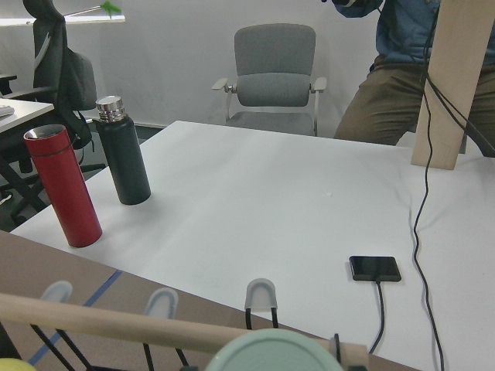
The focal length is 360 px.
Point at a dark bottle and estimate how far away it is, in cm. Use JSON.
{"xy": [124, 154], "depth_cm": 73.3}
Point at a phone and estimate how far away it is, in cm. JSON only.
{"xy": [375, 267], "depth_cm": 57.8}
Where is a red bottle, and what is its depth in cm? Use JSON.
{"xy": [63, 186], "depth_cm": 61.4}
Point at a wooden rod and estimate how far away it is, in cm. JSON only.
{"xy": [155, 328], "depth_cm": 20.4}
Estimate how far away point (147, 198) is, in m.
0.809
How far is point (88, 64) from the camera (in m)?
2.026
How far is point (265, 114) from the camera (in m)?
2.051
